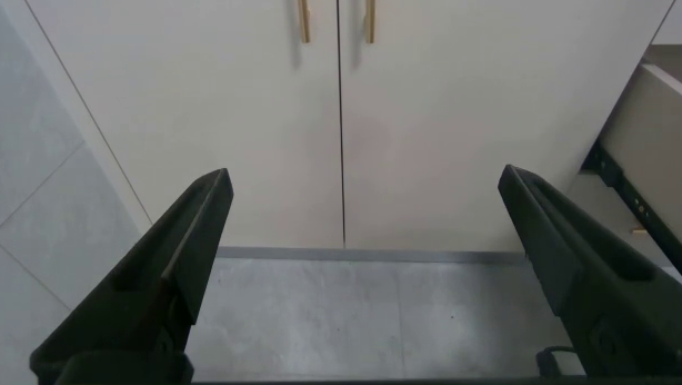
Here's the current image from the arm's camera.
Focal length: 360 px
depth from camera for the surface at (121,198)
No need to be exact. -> Roughly 65 cm from the viewpoint.
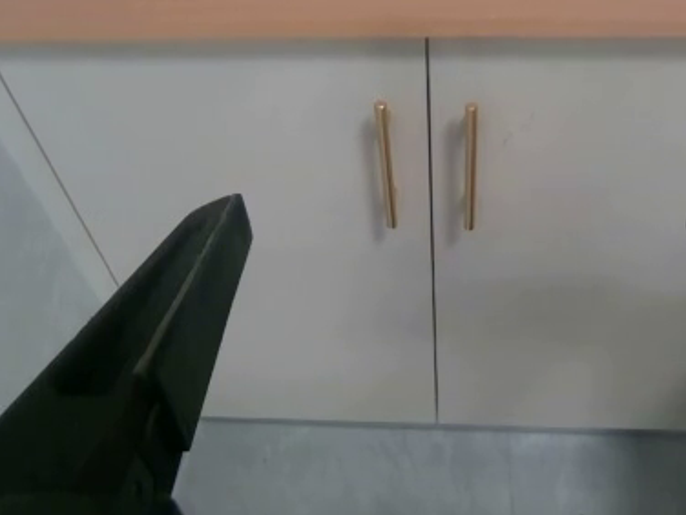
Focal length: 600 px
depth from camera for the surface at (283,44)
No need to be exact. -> Roughly 48 cm from the viewpoint.
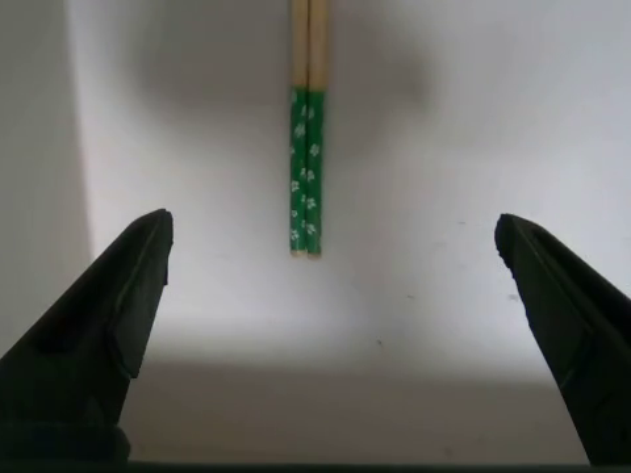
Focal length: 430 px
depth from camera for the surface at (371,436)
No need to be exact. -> Roughly 24 cm from the viewpoint.
